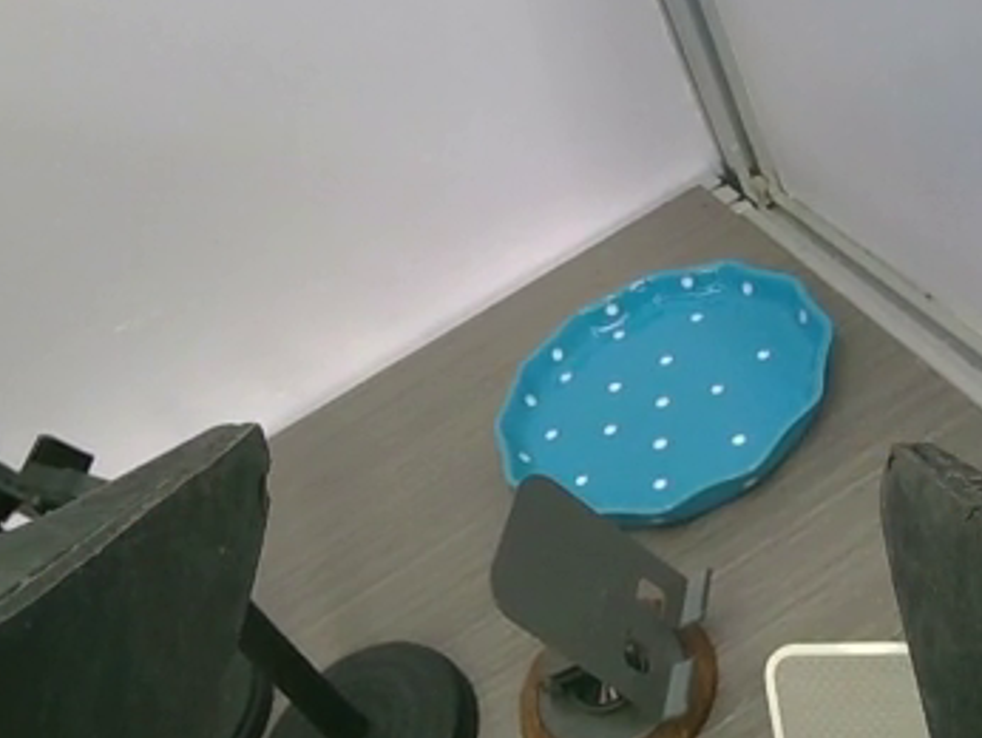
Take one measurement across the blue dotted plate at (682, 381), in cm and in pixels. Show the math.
True span ≈ 19.3 cm
Edges: (510, 482), (823, 316)
Span in the image = √((823 − 510)² + (482 − 316)²) = 354 px
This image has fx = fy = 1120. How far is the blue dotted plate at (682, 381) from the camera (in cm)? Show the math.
Depth = focal length × true span / span in the image = 1120 × 19.3 / 354 = 61.1 cm
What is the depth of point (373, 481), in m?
0.688
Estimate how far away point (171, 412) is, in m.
0.782
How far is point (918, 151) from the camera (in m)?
0.571
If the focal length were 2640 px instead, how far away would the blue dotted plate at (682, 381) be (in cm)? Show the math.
Depth = focal length × true span / span in the image = 2640 × 19.3 / 354 = 143.9 cm
